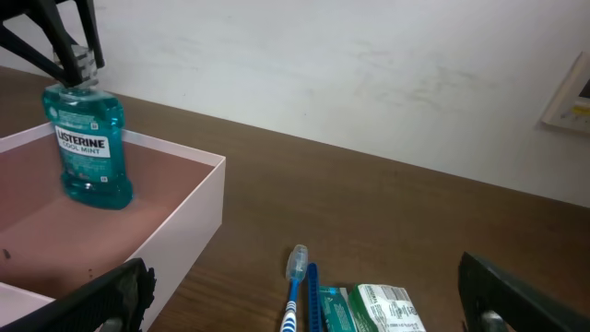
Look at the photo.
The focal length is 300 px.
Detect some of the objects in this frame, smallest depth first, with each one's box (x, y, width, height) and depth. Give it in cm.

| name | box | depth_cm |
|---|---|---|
| white box | [0, 124, 225, 207] | 23.3 |
| blue white toothbrush | [279, 244, 29, 88] | 30.4 |

